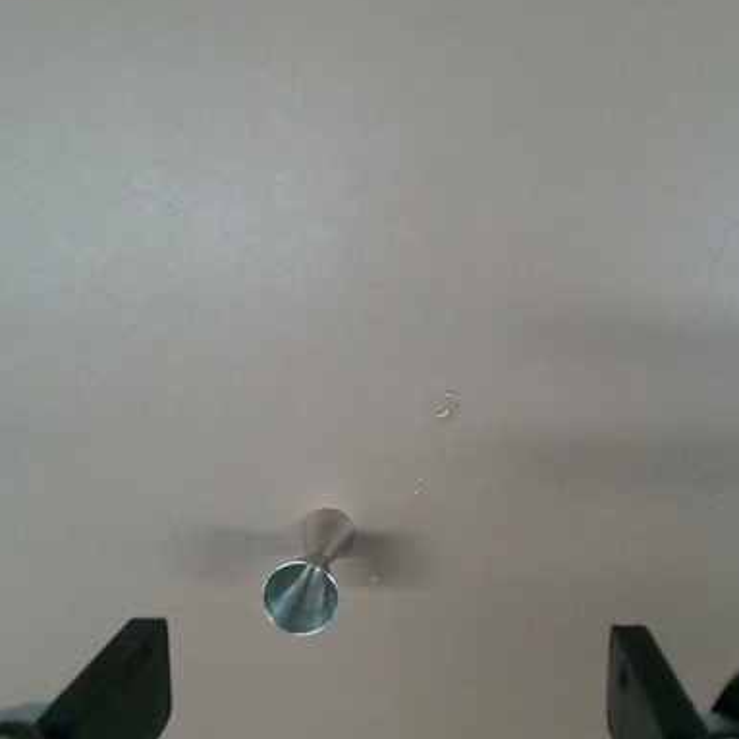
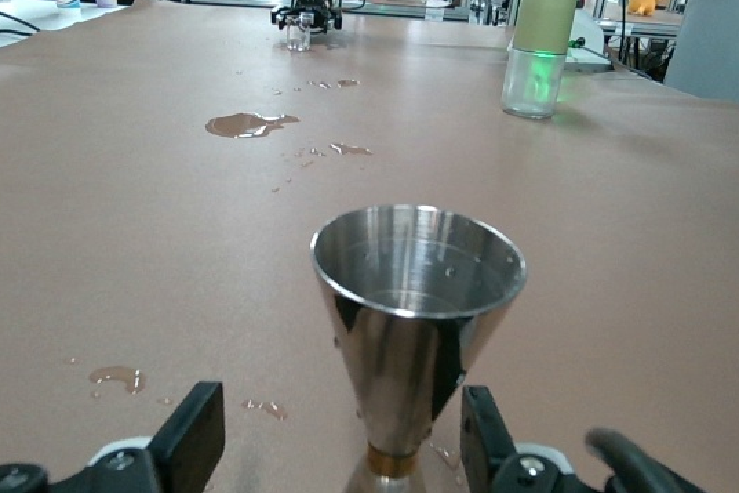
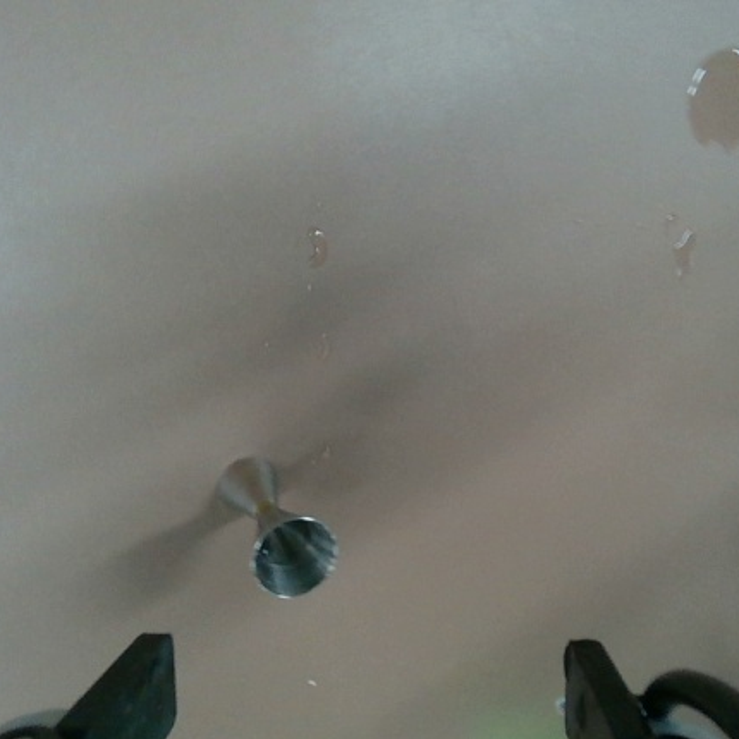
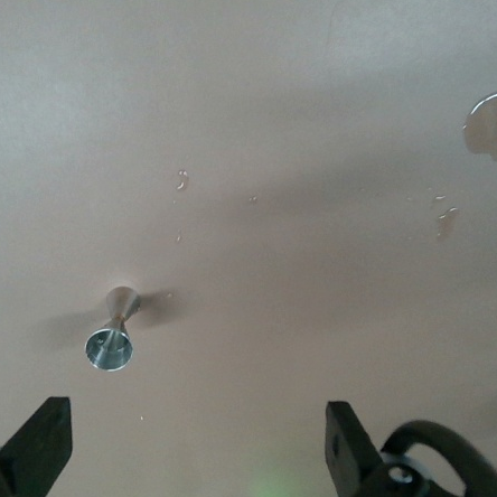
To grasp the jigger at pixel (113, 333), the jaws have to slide left.
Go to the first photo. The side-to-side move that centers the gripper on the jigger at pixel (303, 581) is 75 millimeters left.
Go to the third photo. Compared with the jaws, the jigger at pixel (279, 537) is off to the left.
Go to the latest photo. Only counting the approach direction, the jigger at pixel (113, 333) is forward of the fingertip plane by 289 millimeters.
